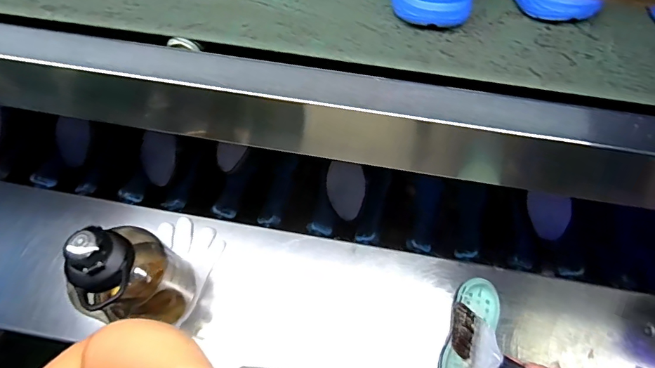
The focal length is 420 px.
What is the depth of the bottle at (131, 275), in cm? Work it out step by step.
Edge pixels: (64, 275), (196, 275)
Physical span ≈ 18.6 cm
Apparent span = 196 - 64 = 132 px
Depth = focal length * physical span / apparent span = 420 * 18.6 / 132 = 59.2 cm
